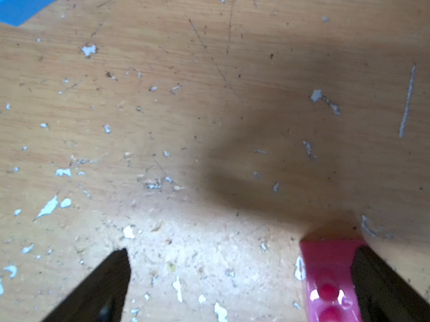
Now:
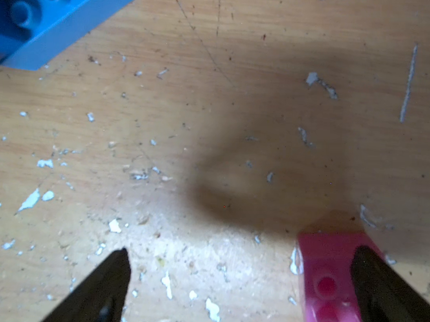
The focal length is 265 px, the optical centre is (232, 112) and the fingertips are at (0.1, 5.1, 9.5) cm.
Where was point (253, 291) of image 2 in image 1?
[259, 296]
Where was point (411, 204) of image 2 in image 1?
[409, 215]
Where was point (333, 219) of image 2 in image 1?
[335, 227]
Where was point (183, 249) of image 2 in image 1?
[193, 255]
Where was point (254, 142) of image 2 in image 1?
[262, 155]
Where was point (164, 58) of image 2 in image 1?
[177, 74]
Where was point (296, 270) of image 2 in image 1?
[300, 276]
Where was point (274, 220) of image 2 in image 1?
[280, 228]
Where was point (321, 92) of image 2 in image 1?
[325, 108]
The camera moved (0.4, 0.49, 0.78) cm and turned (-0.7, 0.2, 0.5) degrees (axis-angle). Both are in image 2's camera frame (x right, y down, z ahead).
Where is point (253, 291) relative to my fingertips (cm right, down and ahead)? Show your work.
In image 1: (259, 296)
Lens distortion: small
With the camera's turn undone = (259, 296) rotated by (0.7, -0.2, -0.5) degrees = (259, 291)
Shift in x = 259 − 253 = 6 px, too small to triangulate
Depth ≈ 12.5 cm
Right of the camera ≈ 1.0 cm
Down from the camera ≈ 7.9 cm
Offset = (right, down, depth) − fingertips = (1.0, 7.9, 12.5) − (0.1, 5.1, 9.5) = (0.9, 2.8, 3.0) cm
Between the fingers? no
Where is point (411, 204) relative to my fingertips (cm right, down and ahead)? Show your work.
In image 1: (409, 215)
Lens distortion: small
With the camera's turn undone = (409, 215) rotated by (0.7, -0.2, -0.5) degrees = (408, 210)
Shift in y = 210 − 204 = 6 px, too small to triangulate
Depth ≈ 11.8 cm
Right of the camera ≈ 8.0 cm
Down from the camera ≈ 3.9 cm
Offset = (right, down, depth) − fingertips = (8.0, 3.9, 11.8) − (0.1, 5.1, 9.5) = (7.9, -1.2, 2.3) cm
Between the fingers? no
